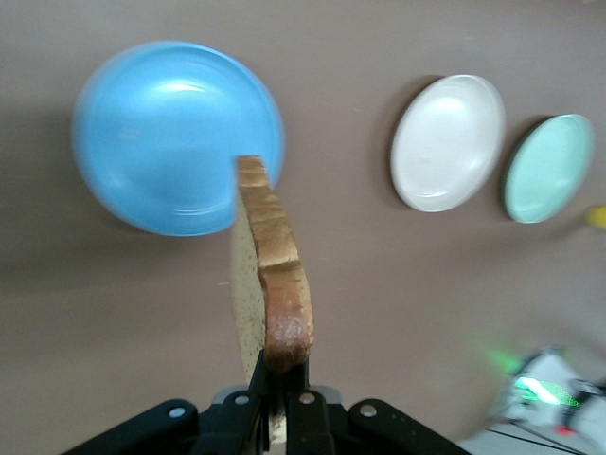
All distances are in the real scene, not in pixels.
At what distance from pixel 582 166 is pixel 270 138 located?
620 millimetres

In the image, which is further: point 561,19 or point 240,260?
point 561,19

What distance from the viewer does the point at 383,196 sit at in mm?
547

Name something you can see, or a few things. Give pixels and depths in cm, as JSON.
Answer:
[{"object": "blue plate", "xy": [151, 143], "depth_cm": 38.0}, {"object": "bread slice", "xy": [270, 294], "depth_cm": 12.8}]

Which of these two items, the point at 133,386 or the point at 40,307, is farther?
the point at 133,386

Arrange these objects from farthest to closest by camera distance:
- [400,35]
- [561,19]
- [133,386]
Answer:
[561,19], [133,386], [400,35]

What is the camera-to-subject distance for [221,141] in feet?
1.34

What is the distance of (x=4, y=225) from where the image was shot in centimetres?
36.1

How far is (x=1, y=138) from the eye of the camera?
1.095 feet

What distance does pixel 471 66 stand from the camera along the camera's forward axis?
1.693 feet

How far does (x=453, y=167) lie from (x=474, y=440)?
86.9 cm

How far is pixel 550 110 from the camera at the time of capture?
24.46 inches

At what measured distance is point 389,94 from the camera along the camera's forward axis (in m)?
0.48

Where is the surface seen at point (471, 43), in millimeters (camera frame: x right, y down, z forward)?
(227, -259, 501)

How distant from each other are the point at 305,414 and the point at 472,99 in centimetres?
53.9

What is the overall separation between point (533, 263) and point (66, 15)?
35.23 inches

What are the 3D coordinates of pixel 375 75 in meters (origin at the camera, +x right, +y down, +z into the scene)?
(0.088, -0.197, 0.461)

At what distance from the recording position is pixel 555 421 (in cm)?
103.0
